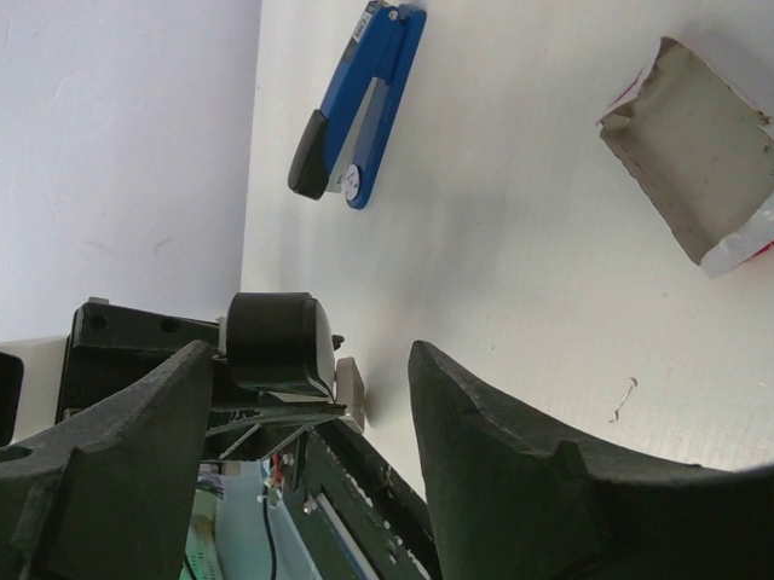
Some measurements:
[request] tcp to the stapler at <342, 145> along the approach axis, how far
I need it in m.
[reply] 0.25 m
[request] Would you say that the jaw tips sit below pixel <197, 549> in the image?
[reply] No
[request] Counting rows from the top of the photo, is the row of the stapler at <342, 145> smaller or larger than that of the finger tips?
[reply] Smaller
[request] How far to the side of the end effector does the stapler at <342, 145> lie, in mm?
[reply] Right: 23 mm
